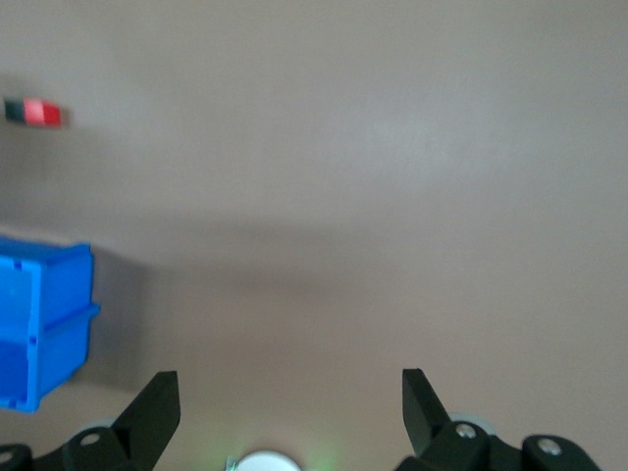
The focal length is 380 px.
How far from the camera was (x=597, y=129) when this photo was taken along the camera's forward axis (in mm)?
592

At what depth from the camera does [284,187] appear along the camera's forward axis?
25.78 inches

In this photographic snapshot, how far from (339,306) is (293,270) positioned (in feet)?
0.34

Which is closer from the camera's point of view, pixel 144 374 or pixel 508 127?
pixel 508 127

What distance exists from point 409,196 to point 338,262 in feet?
0.54

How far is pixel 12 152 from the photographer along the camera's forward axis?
69.5 centimetres

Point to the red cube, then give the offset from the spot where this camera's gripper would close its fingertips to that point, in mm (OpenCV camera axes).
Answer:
[41, 112], offset (-453, -270, 471)

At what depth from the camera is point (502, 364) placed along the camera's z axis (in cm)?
66.2

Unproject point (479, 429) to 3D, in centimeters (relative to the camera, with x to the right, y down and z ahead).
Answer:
(4.5, 5.3, 10.5)

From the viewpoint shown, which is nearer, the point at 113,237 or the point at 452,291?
the point at 452,291

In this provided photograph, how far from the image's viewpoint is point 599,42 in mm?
574

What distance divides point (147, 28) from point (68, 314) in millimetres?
509

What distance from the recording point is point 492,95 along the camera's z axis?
0.60m

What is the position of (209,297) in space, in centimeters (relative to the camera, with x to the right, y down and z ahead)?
(-19.7, 11.2, 69.9)

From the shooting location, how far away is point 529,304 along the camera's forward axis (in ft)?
2.11

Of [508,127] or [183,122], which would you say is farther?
[183,122]

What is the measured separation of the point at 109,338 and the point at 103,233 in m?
0.21

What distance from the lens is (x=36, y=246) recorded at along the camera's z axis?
67.8 centimetres
